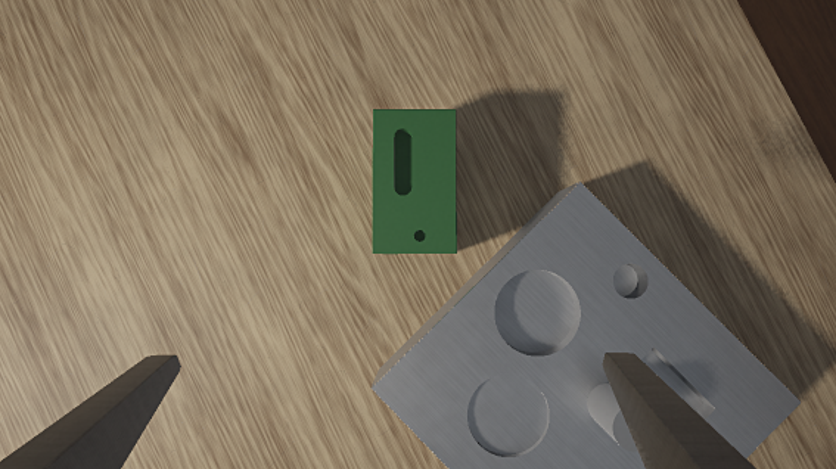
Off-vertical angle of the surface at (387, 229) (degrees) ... 90
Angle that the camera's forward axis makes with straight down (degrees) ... 3
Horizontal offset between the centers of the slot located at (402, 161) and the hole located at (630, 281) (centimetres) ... 15
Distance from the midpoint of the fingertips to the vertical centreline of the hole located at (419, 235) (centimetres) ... 4
